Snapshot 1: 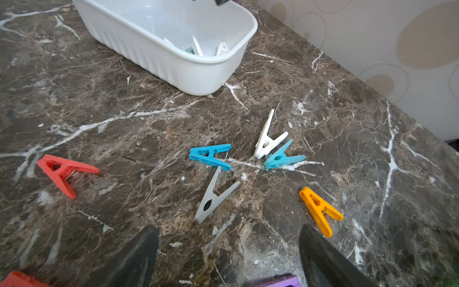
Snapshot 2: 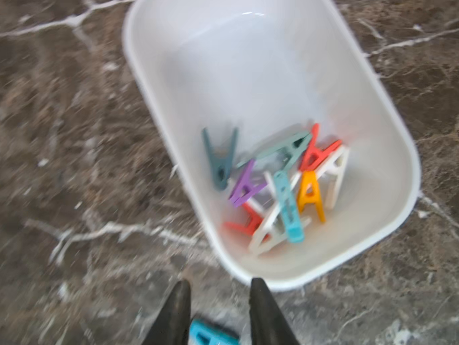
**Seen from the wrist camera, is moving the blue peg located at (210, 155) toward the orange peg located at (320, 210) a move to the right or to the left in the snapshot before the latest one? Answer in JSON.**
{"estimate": "right"}

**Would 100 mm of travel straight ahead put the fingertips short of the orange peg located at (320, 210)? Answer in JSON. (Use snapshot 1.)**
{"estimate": false}

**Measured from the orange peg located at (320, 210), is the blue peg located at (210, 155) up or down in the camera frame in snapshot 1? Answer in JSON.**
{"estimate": "up"}

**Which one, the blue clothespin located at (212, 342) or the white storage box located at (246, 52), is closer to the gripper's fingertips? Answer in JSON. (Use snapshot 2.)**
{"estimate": "blue clothespin"}

